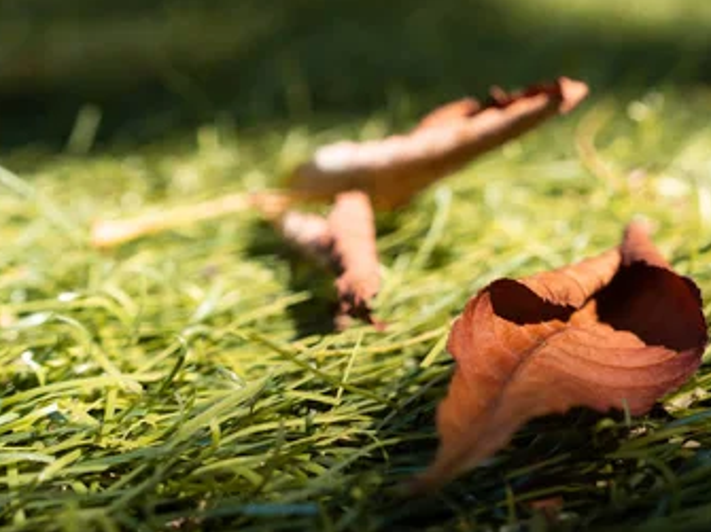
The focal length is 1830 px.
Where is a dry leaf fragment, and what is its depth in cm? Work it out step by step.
Position in the image: (380, 160)
Edges: (96, 244), (584, 96)
Span in the image = √((584 − 96)² + (244 − 96)²) = 510 px
Physical span ≈ 10.0 cm
Distance from the camera = focal length × physical span / span in the image = 1830 × 10.0 / 510 = 35.9 cm
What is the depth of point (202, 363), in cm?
31.4
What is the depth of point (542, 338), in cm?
28.4
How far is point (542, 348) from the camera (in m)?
0.280
